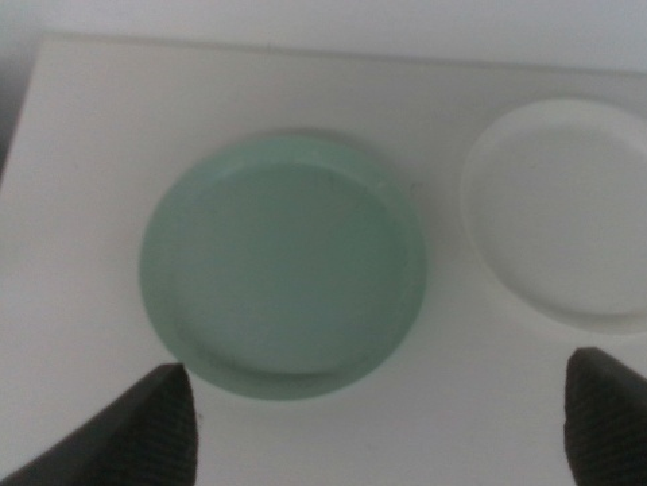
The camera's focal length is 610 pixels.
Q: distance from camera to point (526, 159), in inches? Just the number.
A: 19
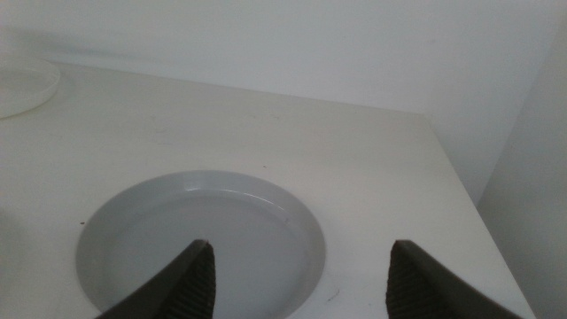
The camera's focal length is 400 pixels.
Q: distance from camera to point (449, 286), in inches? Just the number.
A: 3
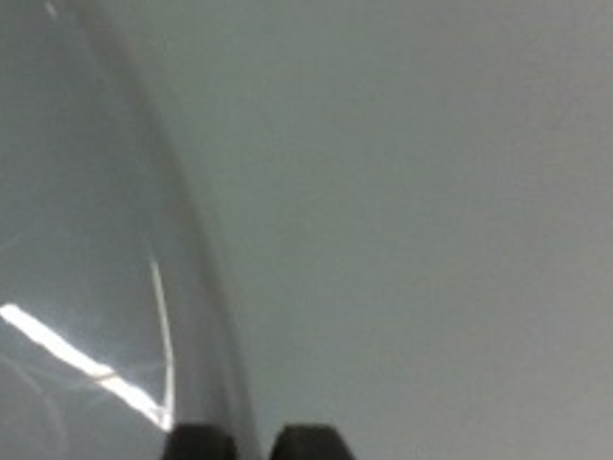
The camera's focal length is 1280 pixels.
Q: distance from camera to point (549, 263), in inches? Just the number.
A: 7
